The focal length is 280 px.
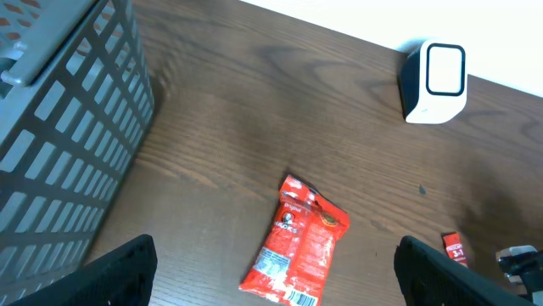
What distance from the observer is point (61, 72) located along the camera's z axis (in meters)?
0.17

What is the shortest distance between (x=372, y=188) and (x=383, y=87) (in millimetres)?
196

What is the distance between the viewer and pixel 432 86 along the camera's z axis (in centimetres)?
44.5

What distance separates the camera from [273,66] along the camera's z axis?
0.49 m

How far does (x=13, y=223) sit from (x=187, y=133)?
0.26 metres

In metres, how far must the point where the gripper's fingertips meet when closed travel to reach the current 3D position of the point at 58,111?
0.18

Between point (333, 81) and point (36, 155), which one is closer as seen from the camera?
point (36, 155)

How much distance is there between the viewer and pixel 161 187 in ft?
1.31

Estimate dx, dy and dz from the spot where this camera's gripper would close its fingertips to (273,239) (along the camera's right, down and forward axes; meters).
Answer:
(0.001, 0.083, 0.279)

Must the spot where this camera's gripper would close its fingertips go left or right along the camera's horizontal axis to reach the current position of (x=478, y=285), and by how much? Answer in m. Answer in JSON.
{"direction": "right", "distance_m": 0.047}

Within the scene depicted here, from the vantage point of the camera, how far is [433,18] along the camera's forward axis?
1.517 feet

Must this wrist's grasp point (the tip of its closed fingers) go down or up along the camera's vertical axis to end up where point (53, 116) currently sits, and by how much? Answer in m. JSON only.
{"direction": "up", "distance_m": 0.058}

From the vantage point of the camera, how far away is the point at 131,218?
15.01 inches

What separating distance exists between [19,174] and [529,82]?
2.569 feet

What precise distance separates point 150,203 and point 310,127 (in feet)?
0.90

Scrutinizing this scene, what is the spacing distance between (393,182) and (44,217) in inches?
17.81

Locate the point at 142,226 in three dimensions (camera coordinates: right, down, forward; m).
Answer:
(-0.183, 0.102, 0.380)

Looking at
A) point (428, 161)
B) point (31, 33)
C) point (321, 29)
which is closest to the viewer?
point (31, 33)

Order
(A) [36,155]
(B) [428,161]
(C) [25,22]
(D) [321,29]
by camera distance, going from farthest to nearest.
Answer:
(D) [321,29] → (B) [428,161] → (C) [25,22] → (A) [36,155]

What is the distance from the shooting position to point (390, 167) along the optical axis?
468mm

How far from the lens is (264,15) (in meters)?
0.52

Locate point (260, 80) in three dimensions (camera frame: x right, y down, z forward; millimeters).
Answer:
(-24, -126, 478)

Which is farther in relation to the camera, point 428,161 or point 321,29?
point 321,29

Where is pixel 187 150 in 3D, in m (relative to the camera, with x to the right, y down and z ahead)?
(-0.131, -0.004, 0.422)

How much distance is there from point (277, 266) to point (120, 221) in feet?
0.74

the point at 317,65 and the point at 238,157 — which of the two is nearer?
the point at 238,157

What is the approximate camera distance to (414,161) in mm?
478
